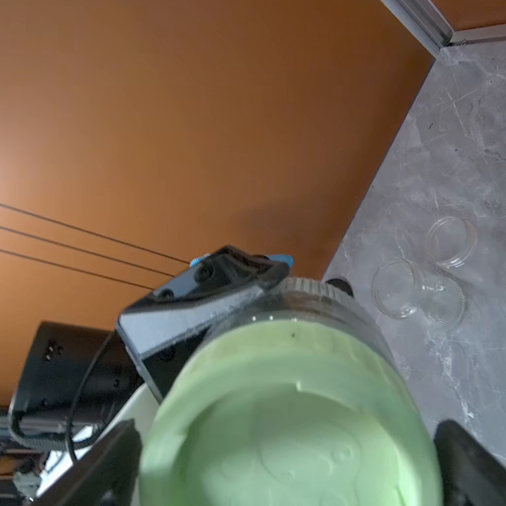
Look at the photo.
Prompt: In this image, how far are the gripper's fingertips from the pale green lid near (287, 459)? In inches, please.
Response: 0.3 inches

